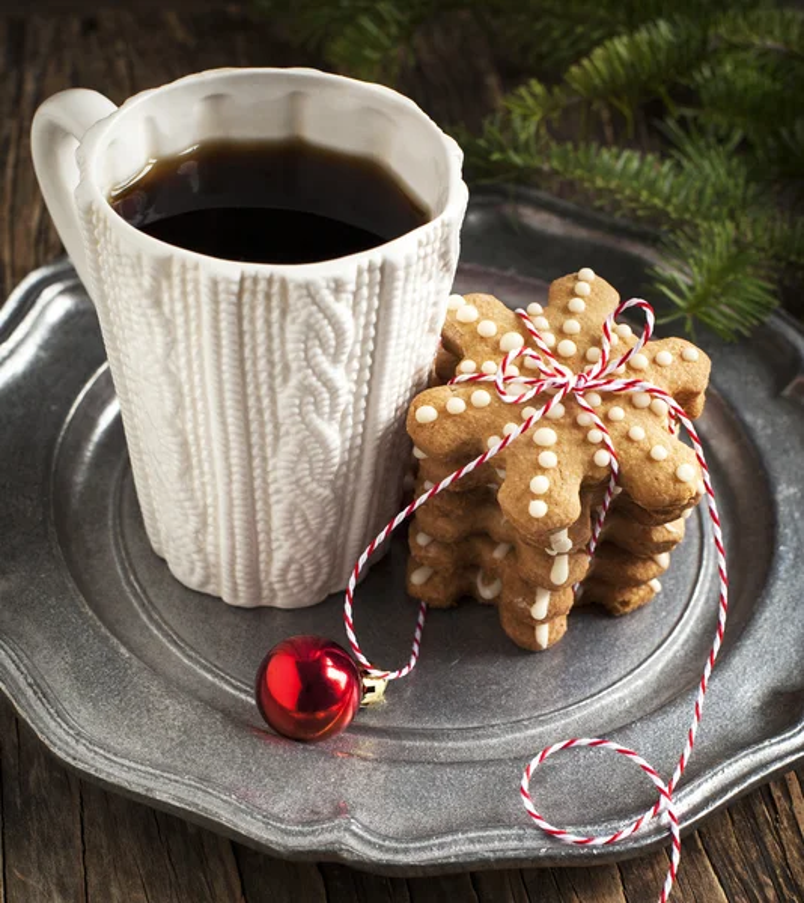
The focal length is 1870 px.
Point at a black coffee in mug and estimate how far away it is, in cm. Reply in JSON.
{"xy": [268, 202], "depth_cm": 45.6}
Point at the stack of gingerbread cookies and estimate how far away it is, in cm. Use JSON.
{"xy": [550, 467], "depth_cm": 43.7}
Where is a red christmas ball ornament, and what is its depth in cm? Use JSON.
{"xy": [309, 688], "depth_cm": 43.7}
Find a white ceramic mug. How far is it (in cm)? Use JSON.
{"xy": [258, 336], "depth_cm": 41.3}
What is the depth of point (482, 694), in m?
0.467
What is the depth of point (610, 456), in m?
0.439
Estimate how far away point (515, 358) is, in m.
0.456
